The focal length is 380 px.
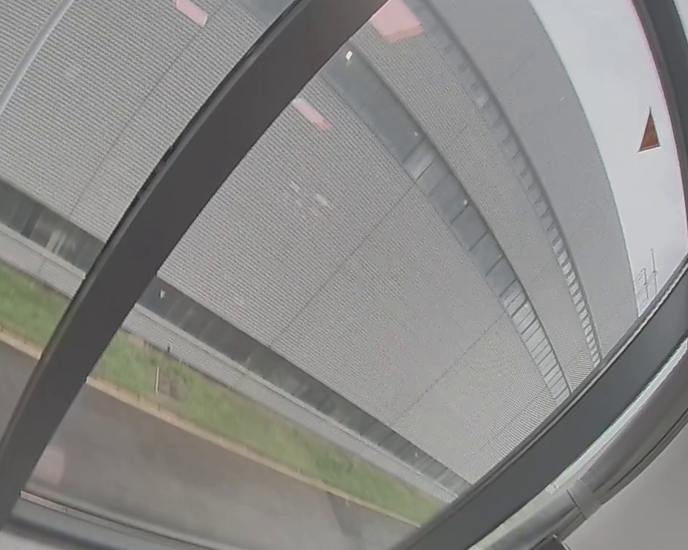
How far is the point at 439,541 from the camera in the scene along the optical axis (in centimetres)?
121.7

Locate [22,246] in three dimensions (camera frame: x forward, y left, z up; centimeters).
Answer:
(49.2, 51.0, 7.9)

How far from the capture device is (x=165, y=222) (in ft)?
1.458

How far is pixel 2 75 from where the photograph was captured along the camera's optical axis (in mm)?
409

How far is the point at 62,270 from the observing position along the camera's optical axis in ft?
1.746

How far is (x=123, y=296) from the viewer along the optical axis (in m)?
0.448

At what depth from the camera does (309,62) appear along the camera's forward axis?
17.77 inches

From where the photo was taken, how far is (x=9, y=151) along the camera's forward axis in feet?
1.455

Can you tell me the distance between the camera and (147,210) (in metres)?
0.428

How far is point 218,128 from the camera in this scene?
432 millimetres
